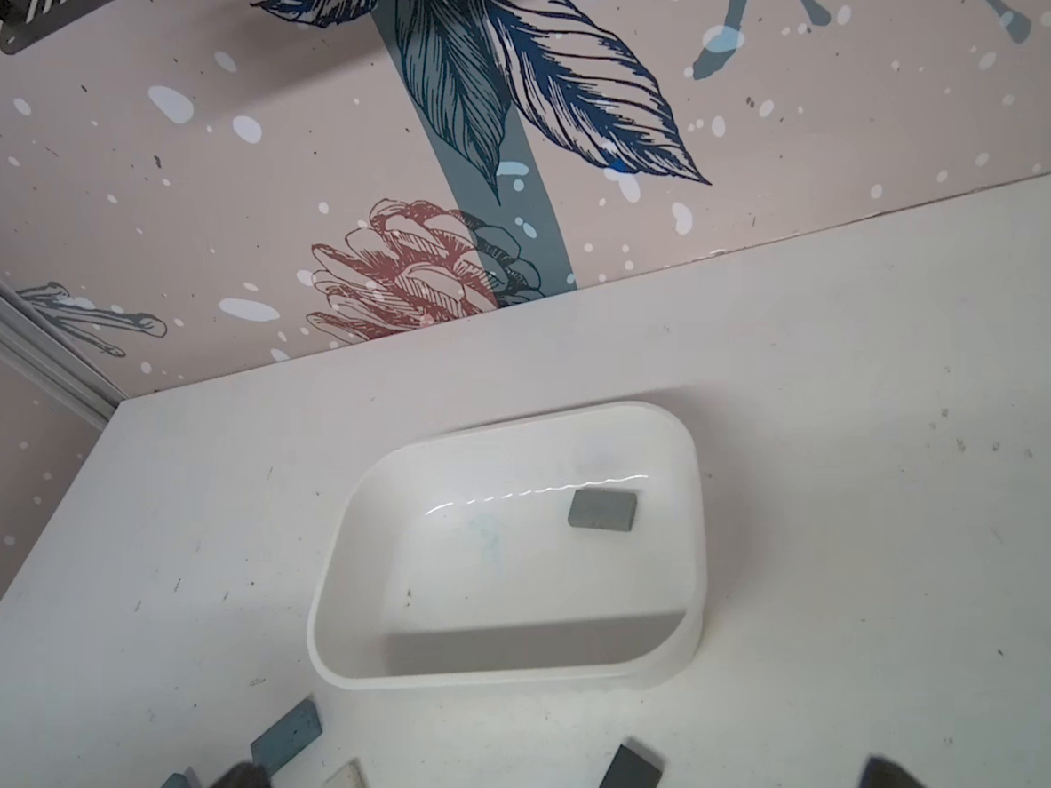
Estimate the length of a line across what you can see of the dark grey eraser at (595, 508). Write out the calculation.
Physical size: about 4.6 cm
Edges: (570, 506), (635, 512)
Size in pixels = sqrt((635 - 570)^2 + (512 - 506)^2) = 65 px
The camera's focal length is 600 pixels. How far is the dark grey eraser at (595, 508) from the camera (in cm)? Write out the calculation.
Distance = focal length * physical size / size in pixels = 600 * 4.6 / 65 = 42.5 cm
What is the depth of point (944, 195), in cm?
52.1
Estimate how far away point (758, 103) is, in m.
0.485
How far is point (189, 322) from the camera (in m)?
0.677
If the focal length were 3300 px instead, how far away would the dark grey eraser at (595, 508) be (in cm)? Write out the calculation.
Distance = focal length * physical size / size in pixels = 3300 * 4.6 / 65 = 233.5 cm
